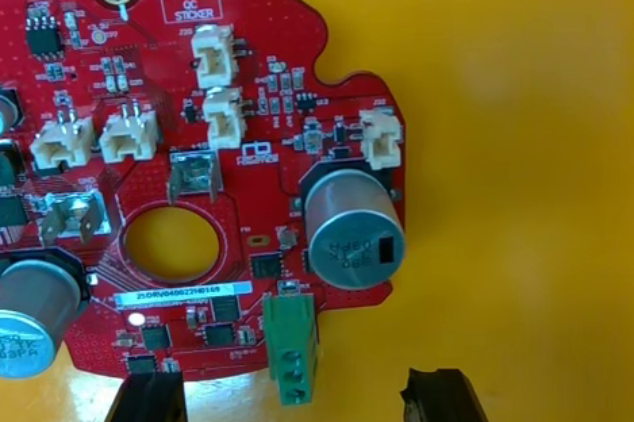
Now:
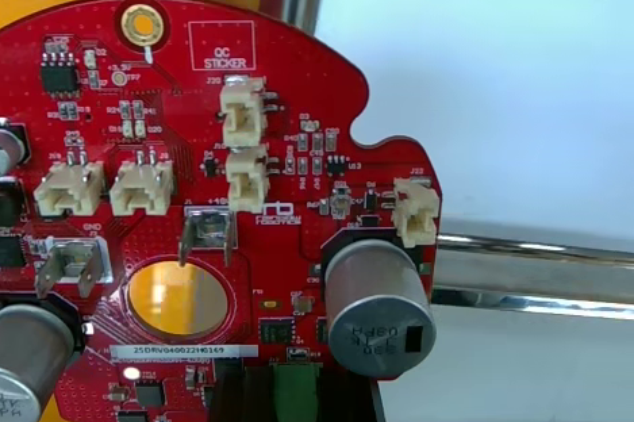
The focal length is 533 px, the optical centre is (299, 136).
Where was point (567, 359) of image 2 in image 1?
out of view
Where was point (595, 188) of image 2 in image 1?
out of view
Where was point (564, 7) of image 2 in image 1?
out of view
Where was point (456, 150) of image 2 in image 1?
out of view
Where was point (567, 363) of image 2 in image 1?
out of view
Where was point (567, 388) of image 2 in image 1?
out of view
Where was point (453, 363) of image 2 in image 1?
out of view
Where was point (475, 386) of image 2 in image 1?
out of view
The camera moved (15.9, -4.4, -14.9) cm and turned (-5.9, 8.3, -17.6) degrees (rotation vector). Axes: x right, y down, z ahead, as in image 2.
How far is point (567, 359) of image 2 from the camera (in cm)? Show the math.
Match in image 1: out of view, so can't triangulate
Depth ≈ 33.5 cm
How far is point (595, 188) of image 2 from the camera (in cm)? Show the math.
Match in image 1: out of view, so can't triangulate
Depth ≈ 28.1 cm
